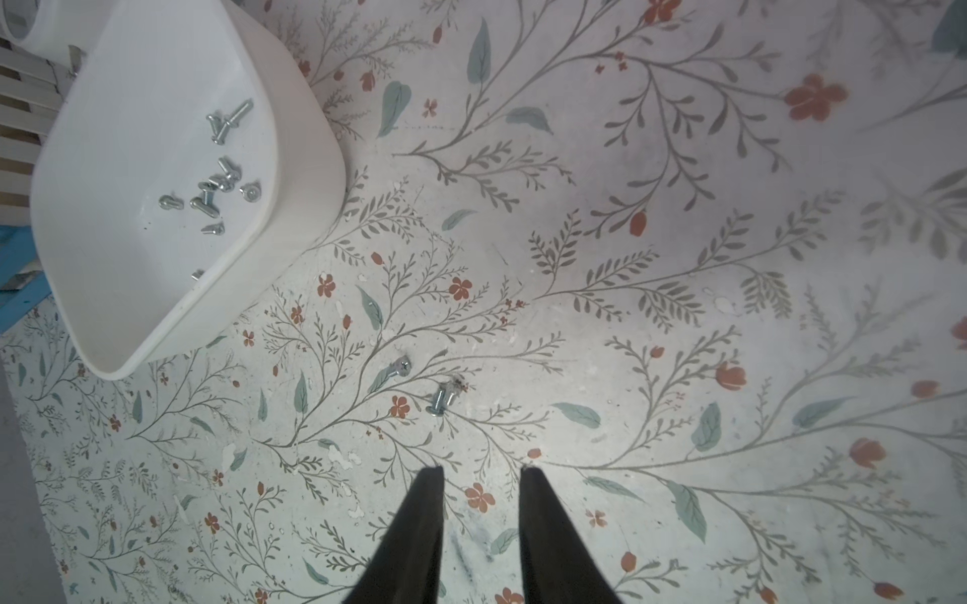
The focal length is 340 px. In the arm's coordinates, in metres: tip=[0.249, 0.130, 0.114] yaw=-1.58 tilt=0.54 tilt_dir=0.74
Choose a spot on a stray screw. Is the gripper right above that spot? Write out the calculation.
Stray screw: at (253, 190)
Spot straight below the gripper: (550, 378)
Error right in the image ≈ -0.223 m
Error up in the image ≈ 0.111 m
Image right, in the arm's axes = (cos(yaw), sin(yaw)) = (cos(-1.58), sin(-1.58)) = (-0.009, -1.000)
Image up, in the arm's axes = (-sin(yaw), cos(yaw)) = (1.000, -0.009)
Move = error right × image right + error up × image up = -0.223 × (-0.009, -1.000) + 0.111 × (1.000, -0.009) = (0.113, 0.222) m
Target = tip + move = (0.249, 0.130) + (0.113, 0.222) = (0.362, 0.352) m
Distance to move = √(0.113² + 0.222²) = 0.249 m
Lined up (within 0.02 m)? 0.249 ≥ 0.02, so no
